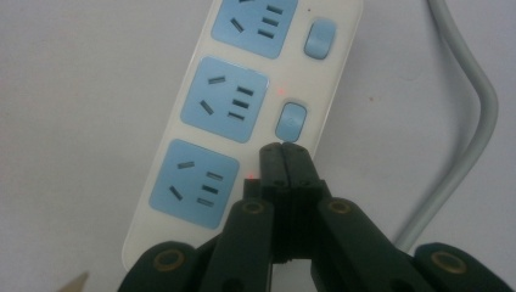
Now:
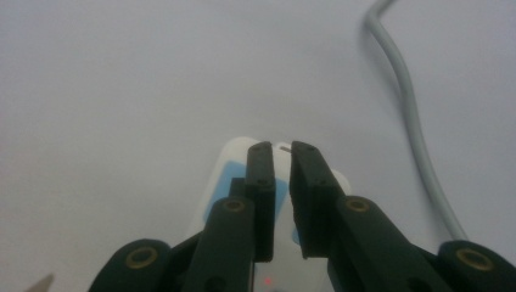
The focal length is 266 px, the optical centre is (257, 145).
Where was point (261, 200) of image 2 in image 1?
on the gripper
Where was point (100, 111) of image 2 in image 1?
out of view
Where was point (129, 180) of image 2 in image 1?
[126, 26]
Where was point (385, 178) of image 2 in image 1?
[395, 17]
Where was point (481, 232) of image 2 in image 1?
[488, 68]
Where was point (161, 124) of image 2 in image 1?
out of view
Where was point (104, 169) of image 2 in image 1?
[96, 15]
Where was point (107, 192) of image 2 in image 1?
[103, 39]
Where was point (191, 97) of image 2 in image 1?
out of view
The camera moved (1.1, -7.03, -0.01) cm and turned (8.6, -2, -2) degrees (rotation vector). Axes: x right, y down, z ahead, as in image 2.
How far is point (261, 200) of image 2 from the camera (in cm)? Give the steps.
Match in image 1: it moves with the camera, so can't triangulate
Depth ≈ 7.3 cm
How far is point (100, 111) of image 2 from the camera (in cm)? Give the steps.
Match in image 1: out of view, so can't triangulate
Depth ≈ 17.3 cm
